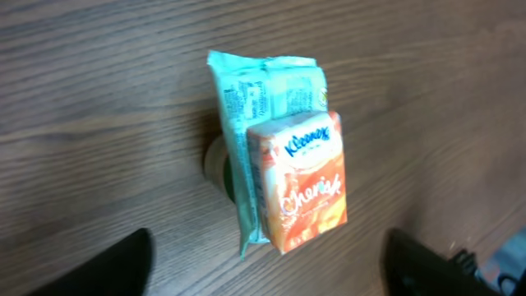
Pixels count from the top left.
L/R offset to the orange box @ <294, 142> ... 1.7 cm right
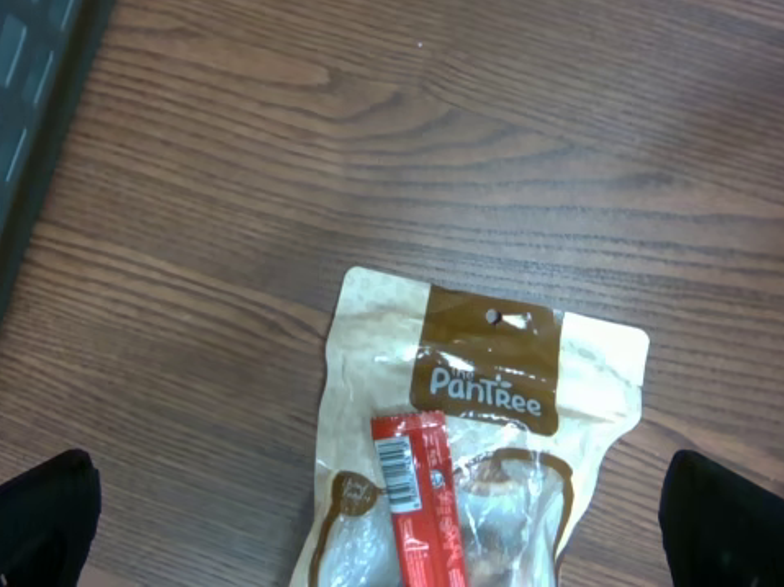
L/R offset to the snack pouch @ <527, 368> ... 7.6 cm right
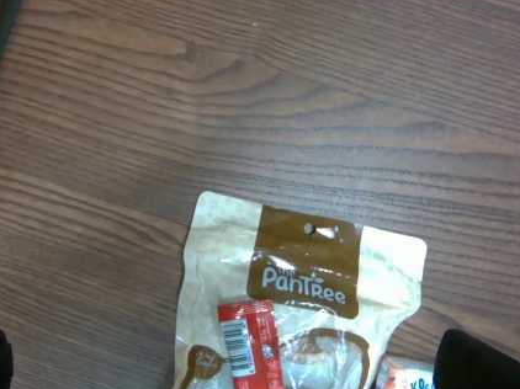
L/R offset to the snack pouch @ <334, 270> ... 7.6 cm right
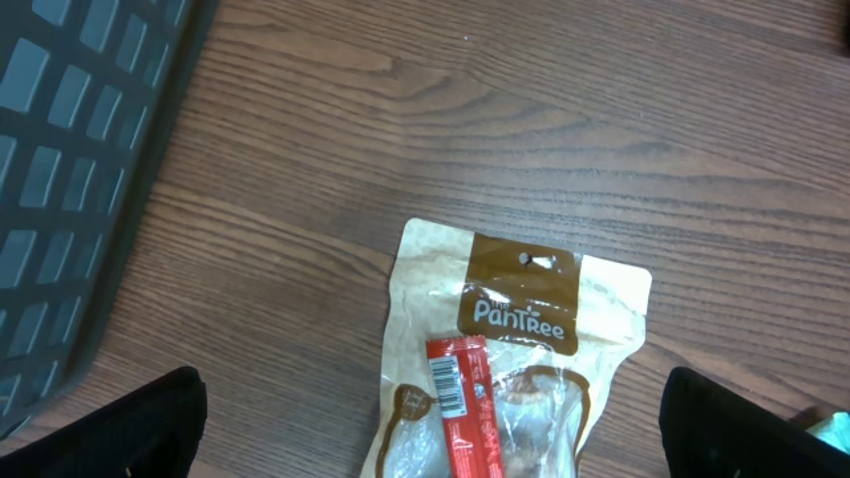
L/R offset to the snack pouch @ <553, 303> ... 7.6 cm right
